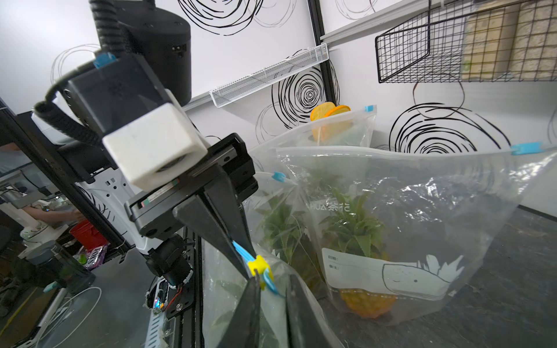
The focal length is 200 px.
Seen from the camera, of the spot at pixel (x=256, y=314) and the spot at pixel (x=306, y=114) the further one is the spot at pixel (x=306, y=114).
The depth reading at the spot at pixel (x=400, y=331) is 12.4 in.
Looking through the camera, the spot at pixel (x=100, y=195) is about 15.0 in away.
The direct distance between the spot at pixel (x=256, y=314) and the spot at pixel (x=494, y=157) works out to 8.9 in.
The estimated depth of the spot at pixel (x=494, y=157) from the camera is 6.5 in.
